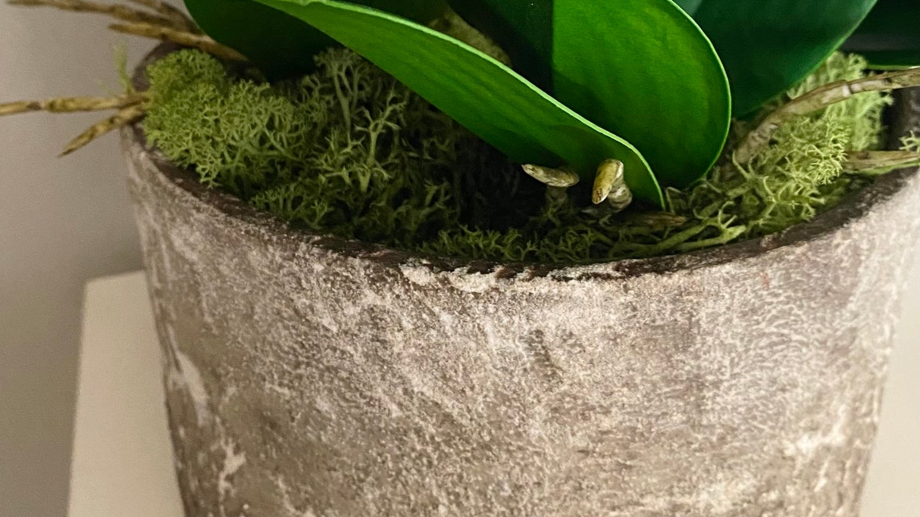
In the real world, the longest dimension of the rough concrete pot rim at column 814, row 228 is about 18.6 cm.
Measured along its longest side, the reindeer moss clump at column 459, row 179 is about 19.0 cm.
